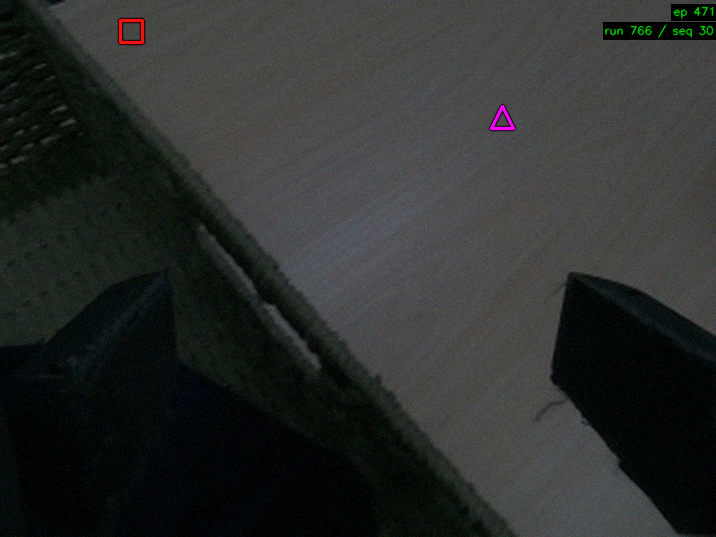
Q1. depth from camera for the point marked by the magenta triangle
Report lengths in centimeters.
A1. 39

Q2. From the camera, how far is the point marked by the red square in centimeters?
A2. 37

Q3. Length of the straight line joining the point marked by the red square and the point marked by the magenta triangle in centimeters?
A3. 28

